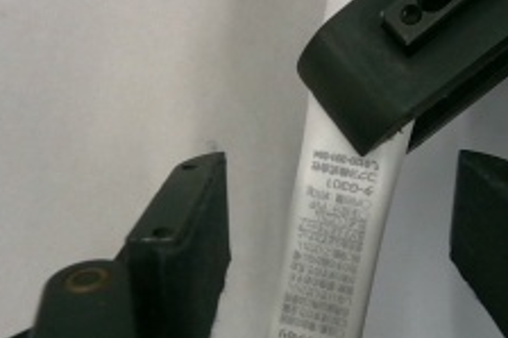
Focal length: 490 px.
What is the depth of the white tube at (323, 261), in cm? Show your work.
Physical span ≈ 1.7 cm
Endpoints: (286, 254), (373, 271)
Span in pixels = √((373 - 286)² + (271 - 254)²) = 89 px
Depth = focal length × physical span / span in pixels = 490 × 1.7 / 89 = 9.4 cm
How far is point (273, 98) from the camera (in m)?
0.167
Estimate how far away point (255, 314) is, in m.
0.152
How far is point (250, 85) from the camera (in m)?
0.167
